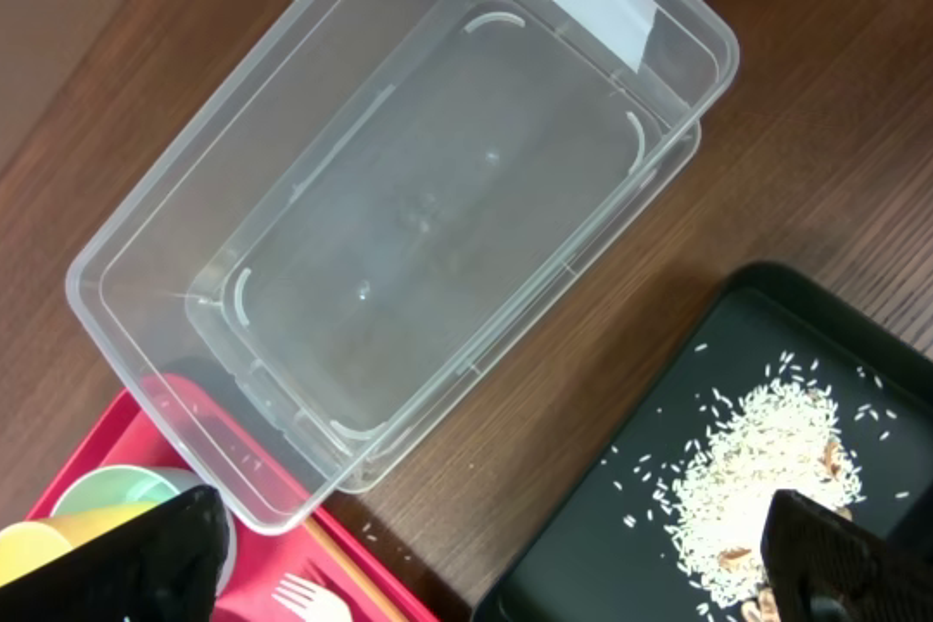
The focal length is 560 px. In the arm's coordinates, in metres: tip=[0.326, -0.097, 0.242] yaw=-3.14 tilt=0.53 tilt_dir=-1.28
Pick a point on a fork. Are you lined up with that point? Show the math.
Fork: pixel (301, 595)
Spot straight below the gripper: (563, 399)
Gap right in the picture ≈ -0.168 m
Gap up in the picture ≈ -0.130 m
Picture right, in the arm's axes = (cos(yaw), sin(yaw)) = (cos(-3.14), sin(-3.14)) = (-1.000, -0.002)
Picture up, in the arm's axes = (-sin(yaw), cos(yaw)) = (0.002, -1.000)
Move = gap right × picture right + gap up × picture up = -0.168 × (-1.000, -0.002) + (-0.130) × (0.002, -1.000) = (0.168, 0.130) m
Goal = tip + move = (0.326, -0.097) + (0.168, 0.130) = (0.494, 0.033) m
Distance to move = √(0.168² + 0.130²) = 0.212 m
Lined up (within 0.02 m)? 0.212 ≥ 0.02, so no
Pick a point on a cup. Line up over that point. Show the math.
Cup: pixel (28, 543)
Spot straight below the gripper: (563, 399)
Gap right in the picture ≈ -0.286 m
Gap up in the picture ≈ -0.079 m
Picture right, in the arm's axes = (cos(yaw), sin(yaw)) = (cos(-3.14), sin(-3.14)) = (-1.000, -0.002)
Picture up, in the arm's axes = (-sin(yaw), cos(yaw)) = (0.002, -1.000)
Move = gap right × picture right + gap up × picture up = -0.286 × (-1.000, -0.002) + (-0.079) × (0.002, -1.000) = (0.286, 0.080) m
Goal = tip + move = (0.326, -0.097) + (0.286, 0.080) = (0.612, -0.017) m
Distance to move = √(0.286² + 0.080²) = 0.297 m
Lined up already (within 0.02 m)? 0.297 ≥ 0.02, so no
